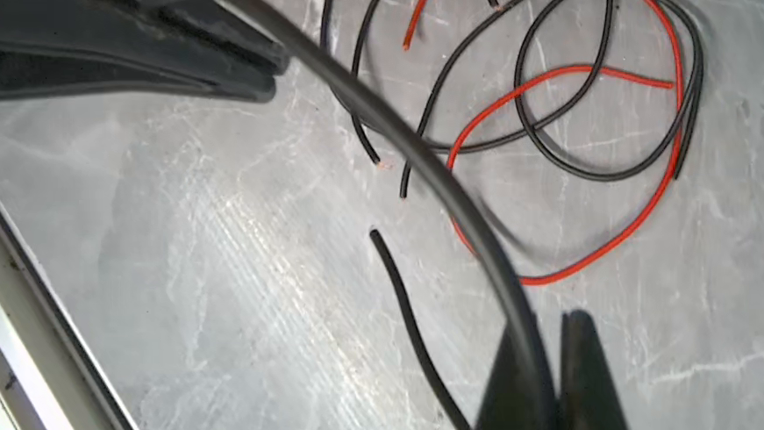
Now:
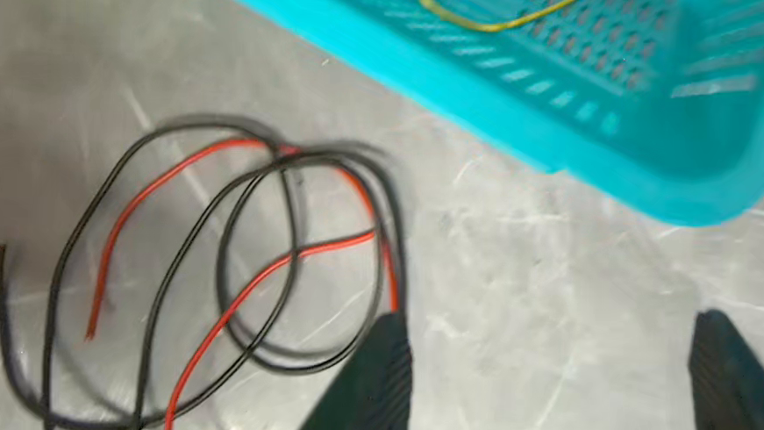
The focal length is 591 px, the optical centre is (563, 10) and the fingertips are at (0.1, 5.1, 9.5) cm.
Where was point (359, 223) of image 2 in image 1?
[660, 70]
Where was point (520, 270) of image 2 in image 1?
out of view
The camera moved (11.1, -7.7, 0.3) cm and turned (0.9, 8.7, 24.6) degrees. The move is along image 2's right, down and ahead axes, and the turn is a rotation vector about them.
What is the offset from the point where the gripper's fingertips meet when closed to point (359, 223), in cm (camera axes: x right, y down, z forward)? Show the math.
Match in image 1: (660, 70)
Lens distortion: small
Corrected for the turn = (660, 70) rotated by (-0.9, -8.7, -24.6) degrees = (590, 52)
Parallax in x = 590 - 359 = 231 px
Pixels from centre = 590 - 563 = 27 px
Depth = (focal length * move right - pixels from centre * move ahead) / parallax = (591 * 11.1 - 27 * 0.3) / 231 = (6560.1 - 8.1) / 231 = 6552 / 231 = 28.4 cm
Right of the camera ≈ -9.8 cm
Down from the camera ≈ 9.6 cm
Offset = (right, down, depth) - fingertips = (-9.8, 9.6, 28.4) - (0.1, 5.1, 9.5) = (-9.9, 4.5, 18.9) cm
Between the fingers? no
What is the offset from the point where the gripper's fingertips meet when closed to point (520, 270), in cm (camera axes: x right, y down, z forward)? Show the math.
Match in image 1: out of view, so can't triangulate
Depth ≈ 27.7 cm
Right of the camera ≈ -2.0 cm
Down from the camera ≈ 11.4 cm
Offset = (right, down, depth) - fingertips = (-2.0, 11.4, 27.7) - (0.1, 5.1, 9.5) = (-2.1, 6.3, 18.2) cm
Between the fingers? no
